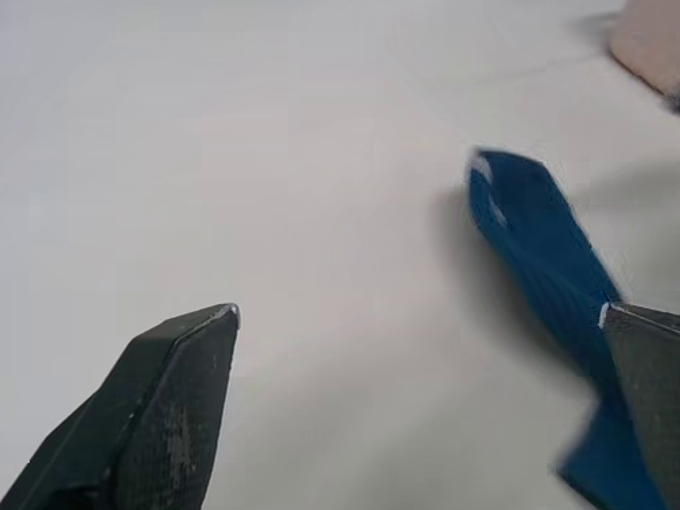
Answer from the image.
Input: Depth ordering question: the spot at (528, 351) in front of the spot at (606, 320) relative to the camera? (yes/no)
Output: No.
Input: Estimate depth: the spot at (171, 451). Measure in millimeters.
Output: 70 millimetres.
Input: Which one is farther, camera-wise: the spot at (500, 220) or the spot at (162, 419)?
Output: The spot at (500, 220).
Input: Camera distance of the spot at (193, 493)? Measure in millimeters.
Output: 75 millimetres.
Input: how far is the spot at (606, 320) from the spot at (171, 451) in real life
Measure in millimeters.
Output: 77 millimetres.
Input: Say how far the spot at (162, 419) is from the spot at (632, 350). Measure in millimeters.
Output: 74 millimetres.
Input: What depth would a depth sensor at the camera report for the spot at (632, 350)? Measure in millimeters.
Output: 87 millimetres.
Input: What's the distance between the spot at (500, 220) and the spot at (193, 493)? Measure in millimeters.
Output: 178 millimetres.
